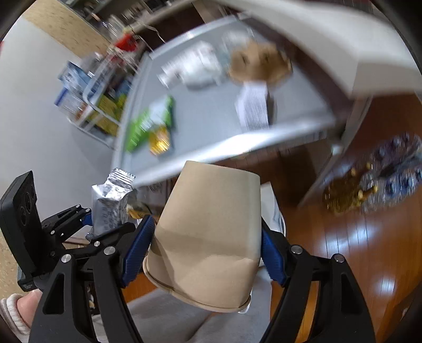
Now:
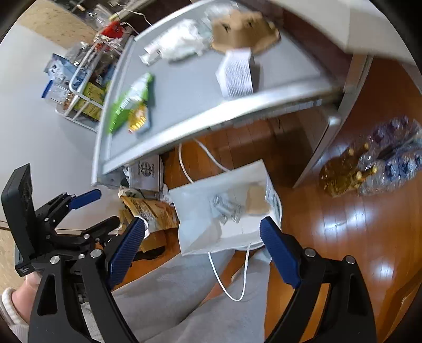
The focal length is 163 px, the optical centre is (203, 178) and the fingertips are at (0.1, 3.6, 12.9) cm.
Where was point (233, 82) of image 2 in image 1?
[251, 115]
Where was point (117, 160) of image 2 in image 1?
[137, 179]
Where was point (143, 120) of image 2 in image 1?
[165, 142]
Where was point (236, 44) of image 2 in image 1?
[252, 75]
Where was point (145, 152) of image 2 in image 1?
[167, 174]
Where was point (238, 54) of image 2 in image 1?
[255, 88]
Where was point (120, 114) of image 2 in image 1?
[142, 135]
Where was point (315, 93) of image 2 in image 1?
[321, 127]
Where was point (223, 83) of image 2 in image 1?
[242, 115]
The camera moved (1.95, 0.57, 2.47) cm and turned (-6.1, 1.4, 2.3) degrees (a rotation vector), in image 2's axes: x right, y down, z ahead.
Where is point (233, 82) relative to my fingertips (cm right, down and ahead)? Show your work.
Same point in image 1: (251, 115)
Lens distortion: large, but it mostly cancels out here
Corrected for the turn = (251, 115) rotated by (6.1, -1.4, -2.3) degrees = (246, 93)
Parallax in x = 246 − 233 = 13 px
Pixels from centre = 246 − 203 = 43 px
Depth = (focal length × move right − pixels from centre × move ahead) / parallax = (163 × 1.95 − 43 × 2.47) / 13 = (317.85 − 106.21) / 13 = 211.64 / 13 = 16.3 cm
Right of the camera ≈ 3.5 cm
Down from the camera ≈ -11.0 cm
Offset = (right, down, depth) − fingertips = (3.5, -11.0, 16.3) − (0.1, 3.6, 12.9) = (3.4, -14.6, 3.4) cm
Between the fingers? no
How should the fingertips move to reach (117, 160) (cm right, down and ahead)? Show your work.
Same point in image 1: (137, 179)
Lens distortion: too large to triangulate
Depth ≈ 23.1 cm
Right of the camera ≈ -13.6 cm
Down from the camera ≈ -2.8 cm
Offset = (right, down, depth) − fingertips = (-13.6, -2.8, 23.1) − (0.1, 3.6, 12.9) = (-13.7, -6.4, 10.2) cm
Between the fingers? no
